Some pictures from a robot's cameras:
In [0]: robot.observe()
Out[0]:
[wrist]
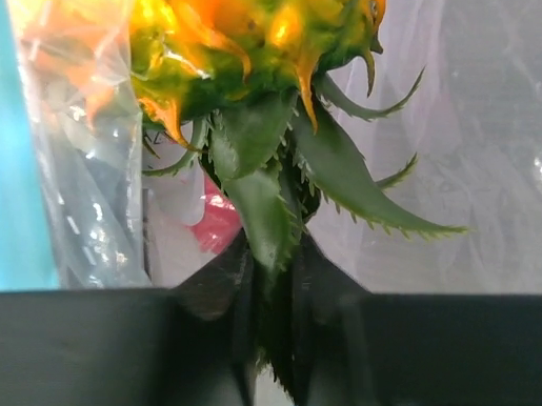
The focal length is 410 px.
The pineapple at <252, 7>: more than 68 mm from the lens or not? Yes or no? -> yes
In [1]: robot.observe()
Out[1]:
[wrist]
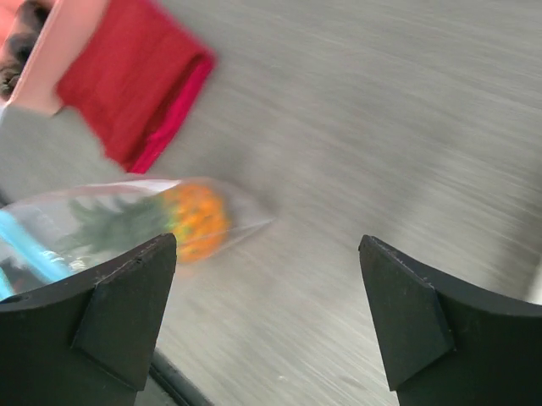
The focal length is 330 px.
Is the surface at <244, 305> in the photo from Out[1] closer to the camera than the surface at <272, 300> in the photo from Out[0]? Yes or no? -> no
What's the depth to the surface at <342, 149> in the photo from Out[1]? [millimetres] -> 406 mm
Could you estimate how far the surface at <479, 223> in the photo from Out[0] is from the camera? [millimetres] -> 347 mm
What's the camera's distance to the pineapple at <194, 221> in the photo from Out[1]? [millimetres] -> 372 mm
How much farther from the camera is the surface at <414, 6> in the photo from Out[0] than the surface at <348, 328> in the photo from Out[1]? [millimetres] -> 59 mm
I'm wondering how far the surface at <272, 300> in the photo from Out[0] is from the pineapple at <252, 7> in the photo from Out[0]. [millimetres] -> 78 mm
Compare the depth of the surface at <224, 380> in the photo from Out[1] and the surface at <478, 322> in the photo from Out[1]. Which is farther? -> the surface at <224, 380> in the photo from Out[1]
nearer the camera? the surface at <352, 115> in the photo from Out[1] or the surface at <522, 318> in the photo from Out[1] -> the surface at <522, 318> in the photo from Out[1]
